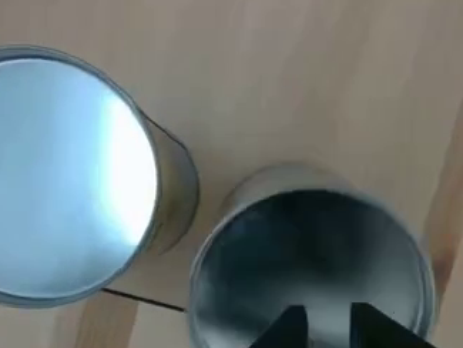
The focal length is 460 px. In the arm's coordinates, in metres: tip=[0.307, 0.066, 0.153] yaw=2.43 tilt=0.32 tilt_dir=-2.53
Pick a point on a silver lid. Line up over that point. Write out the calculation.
Silver lid: at (26, 161)
Where the gripper would land: (281, 266)
Gap right in the picture ≈ -0.078 m
Gap up in the picture ≈ 0.041 m
Picture right, in the arm's axes = (cos(yaw), sin(yaw)) = (cos(2.43), sin(2.43)) = (-0.757, 0.653)
Picture up, in the arm's axes = (-sin(yaw), cos(yaw)) = (-0.653, -0.757)
Move = gap right · picture right + gap up · picture up = -0.078 · (-0.757, 0.653) + 0.041 · (-0.653, -0.757) = (0.032, -0.082) m
New position = tip + move = (0.307, 0.066) + (0.032, -0.082) = (0.339, -0.016) m
Length of the move = √(0.032² + (-0.082)²) = 0.088 m
Lined up already (within 0.02 m)? 0.088 ≥ 0.02, so no
